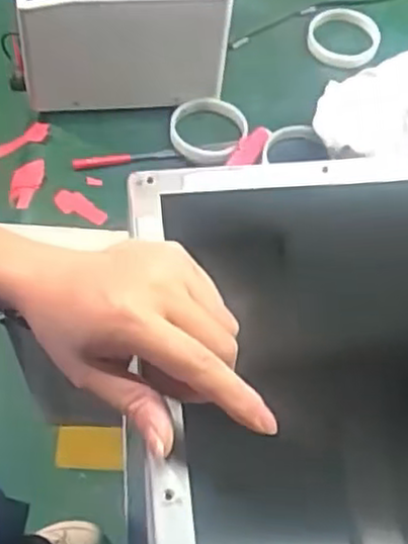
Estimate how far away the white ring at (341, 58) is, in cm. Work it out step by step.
Edge pixels: (305, 38), (381, 38)
Physical span ≈ 9.2 cm
Span in the image = 381 − 305 = 76 px
Focal length ≈ 730 px
Depth = focal length × physical span ÷ span in the image = 730 × 9.2 ÷ 76 = 88.4 cm
